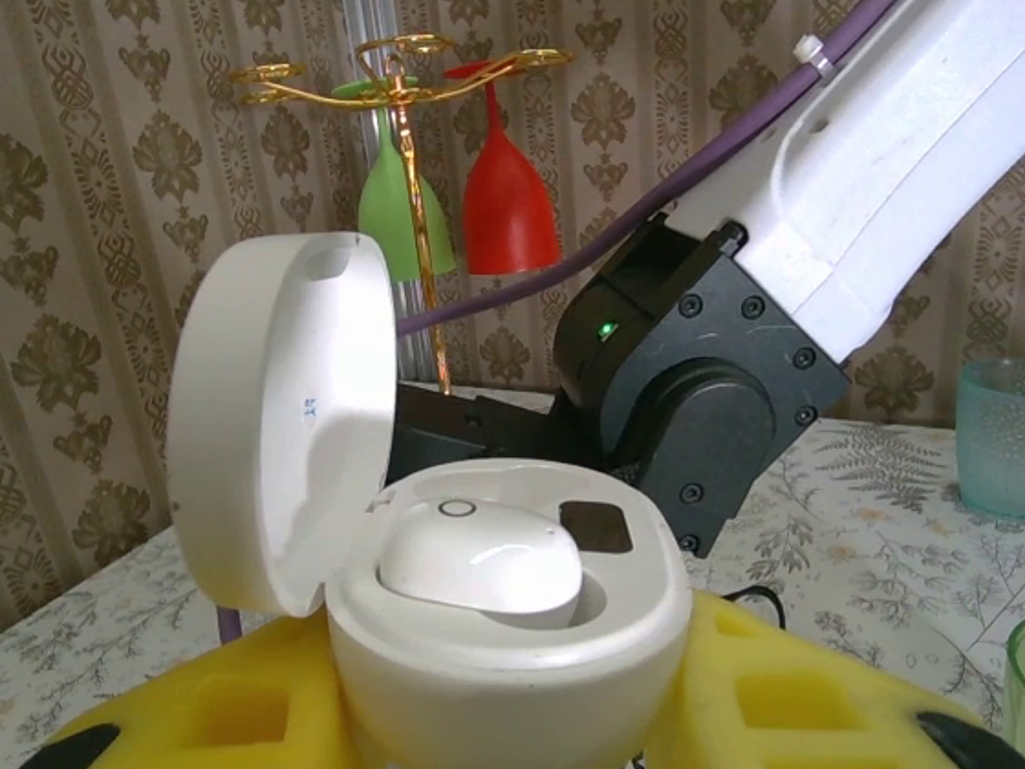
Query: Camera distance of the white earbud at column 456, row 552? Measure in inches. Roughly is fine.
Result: 3 inches
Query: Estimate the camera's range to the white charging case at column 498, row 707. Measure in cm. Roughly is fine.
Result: 6 centimeters
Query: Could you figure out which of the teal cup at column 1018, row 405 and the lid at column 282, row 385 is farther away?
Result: the teal cup
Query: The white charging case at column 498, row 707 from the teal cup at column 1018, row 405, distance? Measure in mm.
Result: 509 millimeters
